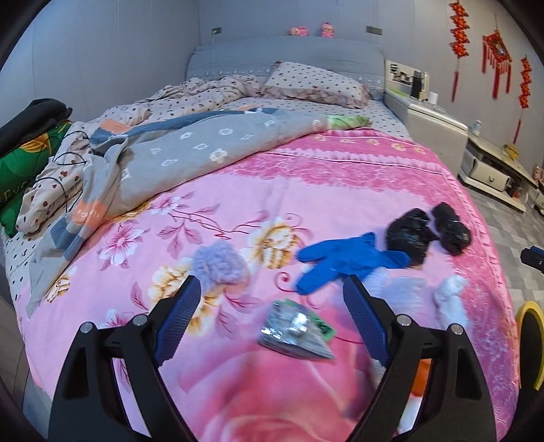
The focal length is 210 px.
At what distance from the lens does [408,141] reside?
1.965ft

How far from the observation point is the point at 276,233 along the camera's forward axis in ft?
1.04

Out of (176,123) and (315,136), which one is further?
(176,123)

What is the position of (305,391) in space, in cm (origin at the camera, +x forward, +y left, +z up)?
(14.9, -3.1, -16.4)

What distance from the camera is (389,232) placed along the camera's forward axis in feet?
0.93

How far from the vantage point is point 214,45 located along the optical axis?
163.2 cm

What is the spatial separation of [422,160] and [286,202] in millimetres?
468

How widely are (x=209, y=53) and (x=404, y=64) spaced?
2.03m

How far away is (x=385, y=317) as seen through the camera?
75mm

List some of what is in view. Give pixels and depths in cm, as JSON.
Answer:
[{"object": "silver-green wrapper", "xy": [295, 329], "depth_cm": 17.1}]

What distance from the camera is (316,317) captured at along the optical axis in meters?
0.20

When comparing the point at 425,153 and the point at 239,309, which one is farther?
the point at 425,153

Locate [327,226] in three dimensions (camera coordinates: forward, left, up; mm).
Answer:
(330, -87, -10)

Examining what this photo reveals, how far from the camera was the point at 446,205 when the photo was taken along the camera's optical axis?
30.1 cm

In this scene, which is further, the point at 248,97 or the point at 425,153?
the point at 248,97

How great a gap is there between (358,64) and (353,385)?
2062 mm

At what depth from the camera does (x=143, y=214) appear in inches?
14.18

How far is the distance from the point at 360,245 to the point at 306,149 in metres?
0.38
